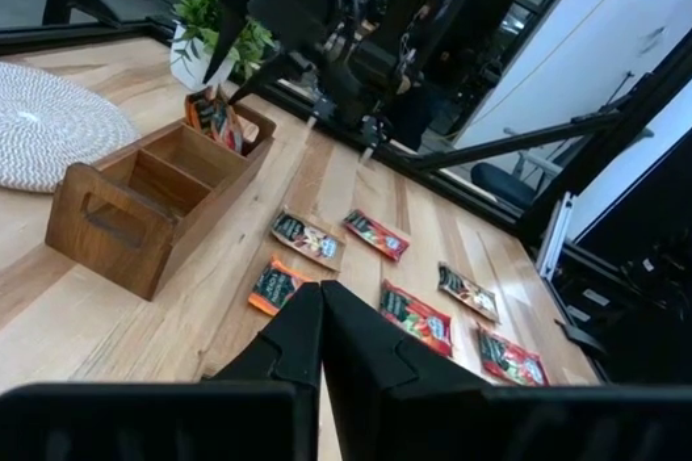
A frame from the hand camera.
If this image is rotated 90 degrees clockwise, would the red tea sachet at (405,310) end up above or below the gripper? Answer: Below
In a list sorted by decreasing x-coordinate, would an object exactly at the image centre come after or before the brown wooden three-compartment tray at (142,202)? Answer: Before
